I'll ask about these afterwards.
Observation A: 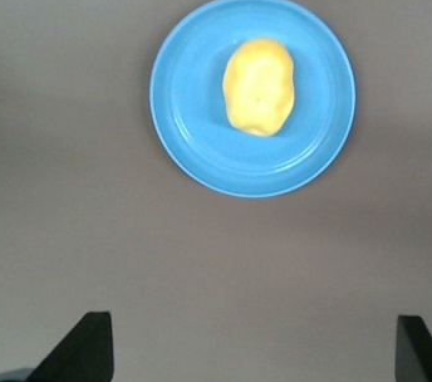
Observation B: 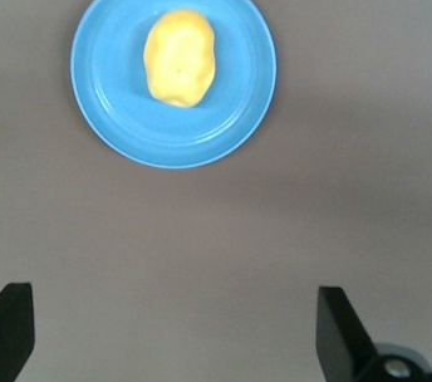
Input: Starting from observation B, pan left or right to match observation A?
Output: left
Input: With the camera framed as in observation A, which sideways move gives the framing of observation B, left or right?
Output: right
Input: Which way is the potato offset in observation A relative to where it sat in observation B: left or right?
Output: right
